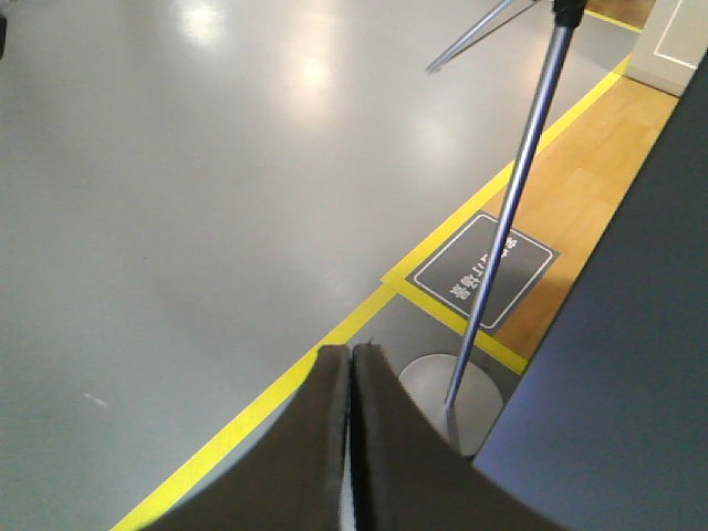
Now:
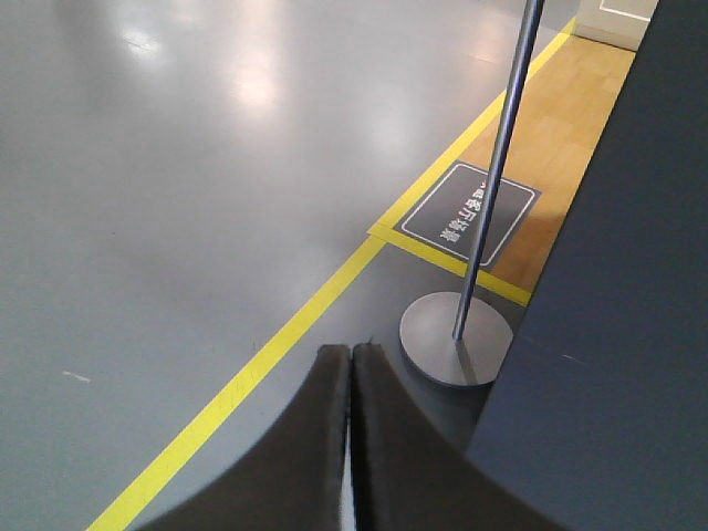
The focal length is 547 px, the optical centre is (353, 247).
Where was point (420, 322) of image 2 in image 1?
[416, 383]
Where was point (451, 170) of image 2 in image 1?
[473, 221]
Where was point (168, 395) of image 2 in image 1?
[175, 427]
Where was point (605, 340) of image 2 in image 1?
[537, 502]
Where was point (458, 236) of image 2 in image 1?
[468, 293]
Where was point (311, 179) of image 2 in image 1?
[335, 217]
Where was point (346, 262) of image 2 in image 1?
[356, 310]
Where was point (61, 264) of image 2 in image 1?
[96, 283]
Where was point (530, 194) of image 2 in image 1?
[548, 254]
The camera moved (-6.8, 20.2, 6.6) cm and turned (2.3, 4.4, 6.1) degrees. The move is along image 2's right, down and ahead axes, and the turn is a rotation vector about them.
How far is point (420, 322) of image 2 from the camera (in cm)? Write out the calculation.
Same point in image 1: (416, 383)
Lens distortion: small
With the camera's turn undone = (416, 383) rotated by (-2.3, -4.4, -6.1) degrees = (390, 400)
Parallax in y = 400 − 322 = 78 px
Pixels from centre = 400 − 247 = 153 px
Depth = (focal length × move down − pixels from centre × move ahead) / parallax = (547 × 20.2 − 153 × 6.6) / 78 = (11049.4 − 1009.8) / 78 = 10039.6 / 78 = 128.7 cm
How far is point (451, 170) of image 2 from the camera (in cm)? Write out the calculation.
Same point in image 1: (473, 221)
Lens distortion: small
With the camera's turn undone = (473, 221) rotated by (-2.3, -4.4, -6.1) degrees = (427, 233)
Parallax in y = 233 − 170 = 63 px
Pixels from centre = 233 − 247 = -14 px
Depth = (focal length × move down − pixels from centre × move ahead) / parallax = (547 × 20.2 − (-14) × 6.6) / 63 = (11049.4 − (-92.4)) / 63 = 11141.8 / 63 = 176.9 cm
